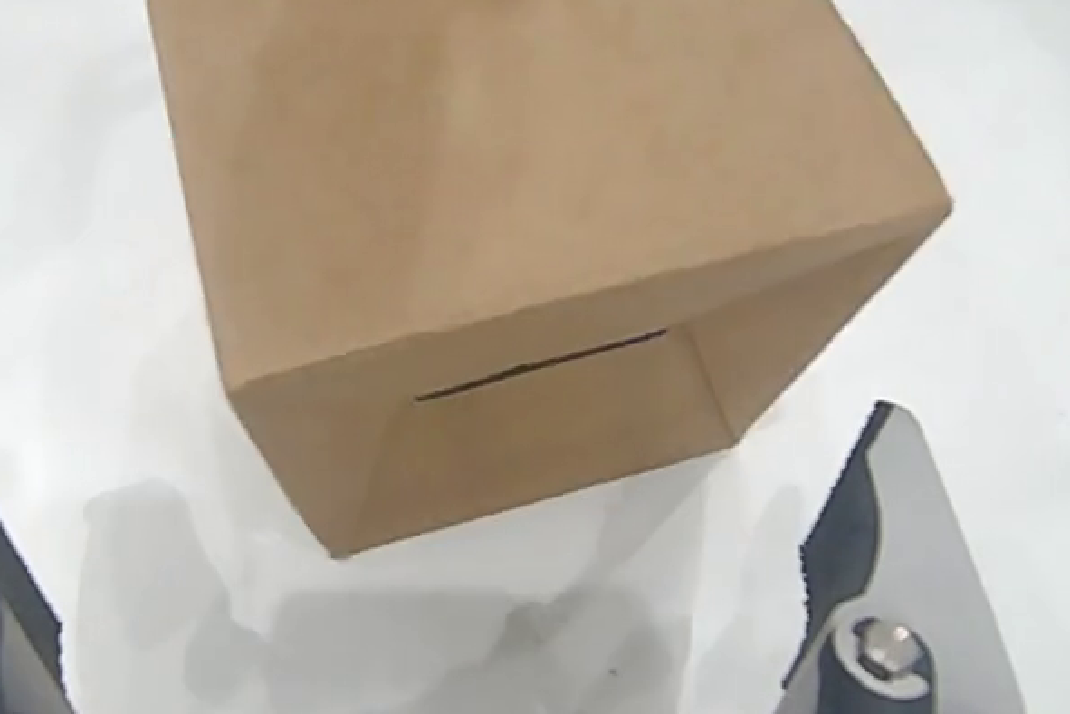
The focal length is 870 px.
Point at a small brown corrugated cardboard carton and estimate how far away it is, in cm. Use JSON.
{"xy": [544, 158], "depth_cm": 9.6}
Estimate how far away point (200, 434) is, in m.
0.17
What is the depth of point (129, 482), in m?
0.17
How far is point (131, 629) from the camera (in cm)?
15.5
